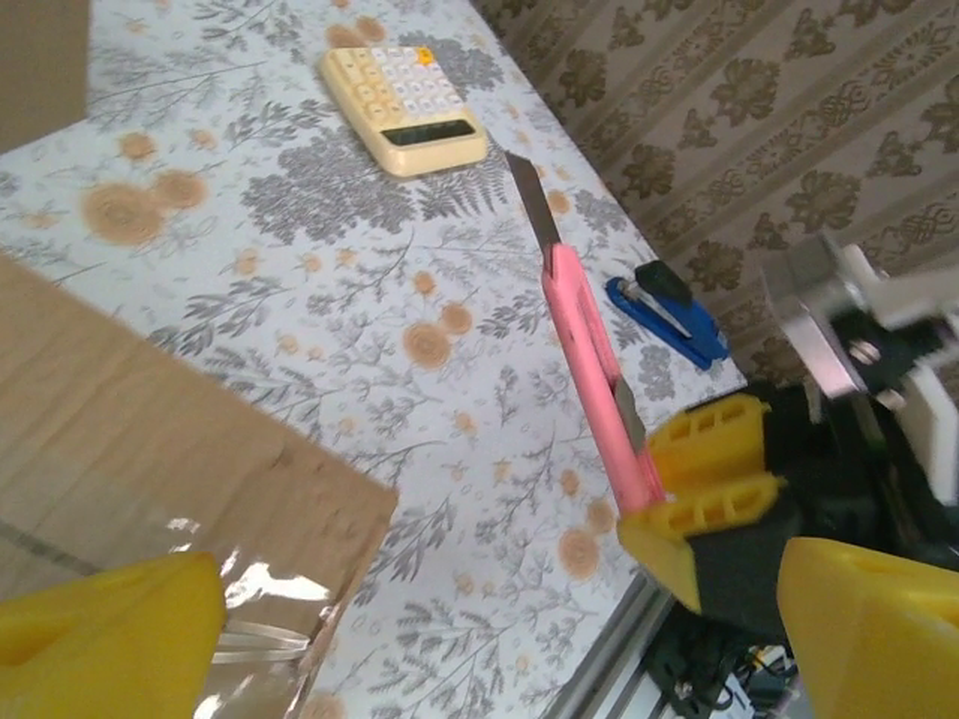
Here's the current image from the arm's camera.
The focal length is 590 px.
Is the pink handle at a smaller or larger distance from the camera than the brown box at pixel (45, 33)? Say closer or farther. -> Closer.
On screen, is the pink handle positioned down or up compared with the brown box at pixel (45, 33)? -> Down.
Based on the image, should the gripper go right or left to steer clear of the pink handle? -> Left.
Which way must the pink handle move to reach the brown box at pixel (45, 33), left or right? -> Left.
